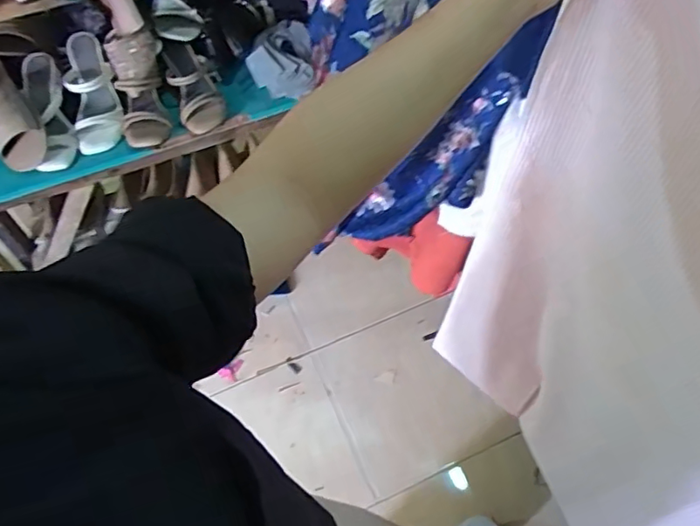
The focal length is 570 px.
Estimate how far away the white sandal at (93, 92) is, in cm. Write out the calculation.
Edges: (77, 32), (106, 151)
Physical size ≈ 22.7 cm
Size in pixels = sqrt((106 - 77)^2 + (151 - 32)^2) = 122 px
Depth = focal length * physical size / size in pixels = 570 * 22.7 / 122 = 106.1 cm
